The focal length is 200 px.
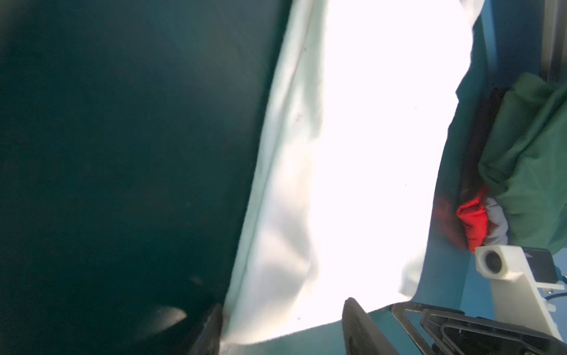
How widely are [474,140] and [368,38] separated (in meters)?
0.372

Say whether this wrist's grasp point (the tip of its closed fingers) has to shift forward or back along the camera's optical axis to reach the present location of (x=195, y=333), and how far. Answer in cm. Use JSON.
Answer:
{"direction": "back", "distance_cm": 2.3}

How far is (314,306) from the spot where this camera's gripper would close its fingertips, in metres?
0.036

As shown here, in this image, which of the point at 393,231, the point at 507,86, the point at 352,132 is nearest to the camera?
the point at 352,132

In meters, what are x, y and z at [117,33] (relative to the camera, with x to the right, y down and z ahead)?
(-0.053, -0.047, 0.065)

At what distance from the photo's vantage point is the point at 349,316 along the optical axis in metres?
0.082

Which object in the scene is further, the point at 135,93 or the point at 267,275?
the point at 267,275

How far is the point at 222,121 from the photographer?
0.288 ft

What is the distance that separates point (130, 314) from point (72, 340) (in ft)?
0.052

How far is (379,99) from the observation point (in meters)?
0.129

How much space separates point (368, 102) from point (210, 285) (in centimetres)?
13.0

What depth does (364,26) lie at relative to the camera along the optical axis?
107mm

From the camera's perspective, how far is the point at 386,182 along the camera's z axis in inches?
6.02

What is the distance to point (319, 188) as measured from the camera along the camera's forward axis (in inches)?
4.15

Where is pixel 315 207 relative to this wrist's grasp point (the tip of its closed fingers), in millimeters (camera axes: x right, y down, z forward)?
(20, -40, 11)

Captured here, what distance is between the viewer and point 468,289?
47.0 centimetres

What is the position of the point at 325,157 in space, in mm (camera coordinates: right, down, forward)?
(25, -14, 106)

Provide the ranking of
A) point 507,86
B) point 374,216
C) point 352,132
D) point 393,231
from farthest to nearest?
point 507,86, point 393,231, point 374,216, point 352,132

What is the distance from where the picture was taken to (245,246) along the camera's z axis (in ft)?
0.307

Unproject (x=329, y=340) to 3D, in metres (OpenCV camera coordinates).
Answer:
(0.039, 0.111, 0.153)

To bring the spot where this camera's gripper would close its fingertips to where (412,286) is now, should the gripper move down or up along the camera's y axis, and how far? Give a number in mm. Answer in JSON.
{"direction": "down", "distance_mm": 48}

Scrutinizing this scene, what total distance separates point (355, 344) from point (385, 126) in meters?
0.124

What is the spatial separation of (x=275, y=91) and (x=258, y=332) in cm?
10.5

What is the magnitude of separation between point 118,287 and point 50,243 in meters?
0.025

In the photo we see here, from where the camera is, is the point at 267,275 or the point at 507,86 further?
the point at 507,86

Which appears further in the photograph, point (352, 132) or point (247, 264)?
point (352, 132)

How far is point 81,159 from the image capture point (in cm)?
6.3
